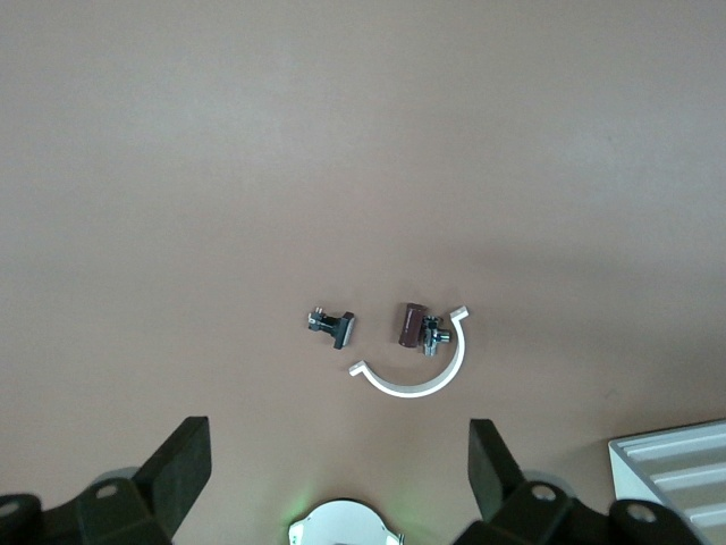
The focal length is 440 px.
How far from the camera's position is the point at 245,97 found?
60.4 cm

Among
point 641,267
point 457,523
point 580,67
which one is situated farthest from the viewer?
point 457,523

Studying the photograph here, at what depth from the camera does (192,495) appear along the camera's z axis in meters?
0.137

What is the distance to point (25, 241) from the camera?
660 mm

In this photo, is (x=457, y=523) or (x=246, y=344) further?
(x=457, y=523)

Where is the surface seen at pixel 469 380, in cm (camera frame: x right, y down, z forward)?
(16.1, 16.2, 68.8)

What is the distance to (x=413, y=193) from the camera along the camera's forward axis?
2.055 feet

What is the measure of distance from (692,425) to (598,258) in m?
0.323

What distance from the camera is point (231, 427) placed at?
720mm

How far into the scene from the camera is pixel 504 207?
0.626m

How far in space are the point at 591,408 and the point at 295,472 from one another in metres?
0.493

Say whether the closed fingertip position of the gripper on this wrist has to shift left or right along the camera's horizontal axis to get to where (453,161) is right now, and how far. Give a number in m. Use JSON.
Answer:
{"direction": "right", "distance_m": 0.132}

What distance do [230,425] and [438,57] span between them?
63.9 cm

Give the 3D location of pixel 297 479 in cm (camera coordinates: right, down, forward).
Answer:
(-11.6, 34.1, 73.9)

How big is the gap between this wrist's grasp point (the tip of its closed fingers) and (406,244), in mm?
496

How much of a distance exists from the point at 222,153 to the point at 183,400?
397mm

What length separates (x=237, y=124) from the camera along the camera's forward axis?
61.3 centimetres

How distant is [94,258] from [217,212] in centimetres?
20.6

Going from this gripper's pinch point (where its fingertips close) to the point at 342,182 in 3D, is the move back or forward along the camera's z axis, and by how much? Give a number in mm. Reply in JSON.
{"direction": "forward", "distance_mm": 462}

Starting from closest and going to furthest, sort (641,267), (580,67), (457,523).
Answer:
(580,67)
(641,267)
(457,523)

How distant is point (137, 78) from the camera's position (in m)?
0.603

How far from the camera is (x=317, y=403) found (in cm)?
70.5

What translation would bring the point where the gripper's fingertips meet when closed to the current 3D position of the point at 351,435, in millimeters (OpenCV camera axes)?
(-15, 195, 552)

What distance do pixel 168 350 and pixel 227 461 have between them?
214 mm

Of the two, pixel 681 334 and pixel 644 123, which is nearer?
pixel 644 123

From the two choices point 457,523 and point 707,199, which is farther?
point 457,523

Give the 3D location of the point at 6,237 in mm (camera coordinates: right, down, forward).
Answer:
(-545, -60, 659)
